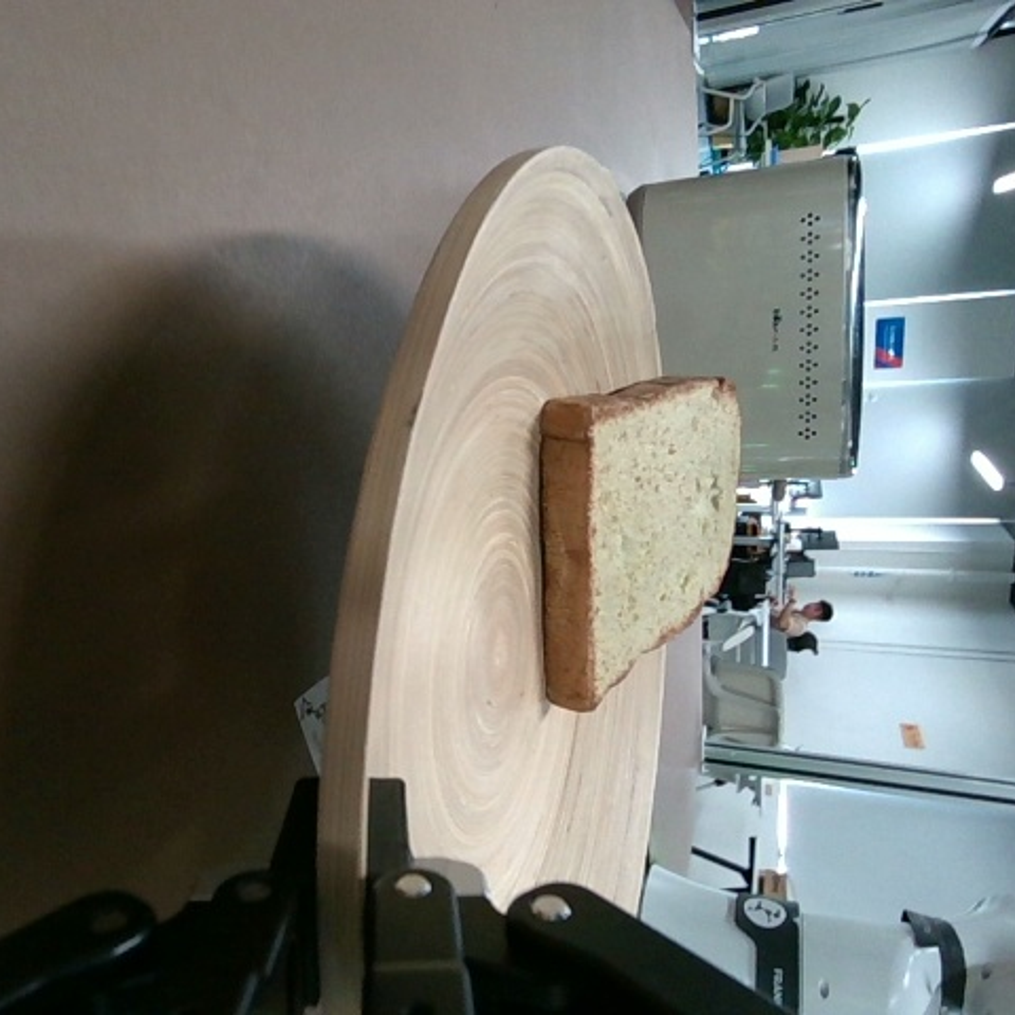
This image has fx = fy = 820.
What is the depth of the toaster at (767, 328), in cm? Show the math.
Real size ≈ 23.5 cm
Edge pixels: (743, 172), (791, 477)
Size in the image = √((791 - 743)² + (477 - 172)²) = 309 px
Distance = focal length · real size / size in the image = 820 · 23.5 / 309 = 62.4 cm
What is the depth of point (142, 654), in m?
0.185
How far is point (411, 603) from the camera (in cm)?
19.9
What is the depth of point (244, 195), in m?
0.218
